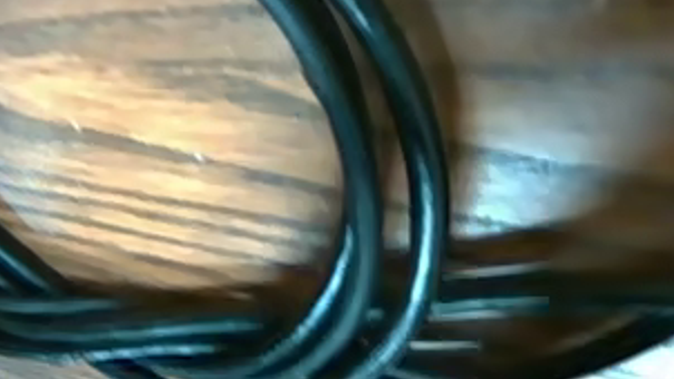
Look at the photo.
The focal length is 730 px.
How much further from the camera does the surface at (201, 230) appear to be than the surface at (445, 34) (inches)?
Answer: approx. 1.3 in
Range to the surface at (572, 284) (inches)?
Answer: approx. 3.7 in
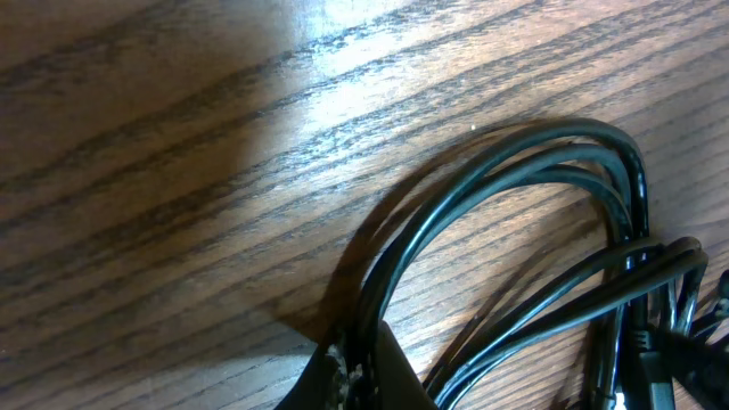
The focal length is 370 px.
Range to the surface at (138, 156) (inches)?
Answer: approx. 2.6 in
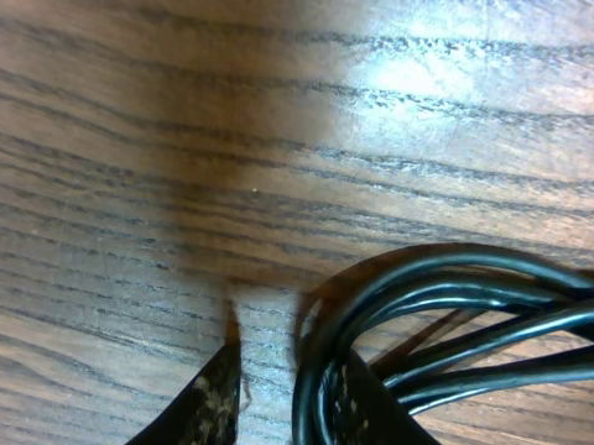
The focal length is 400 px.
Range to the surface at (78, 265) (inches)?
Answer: approx. 3.3 in
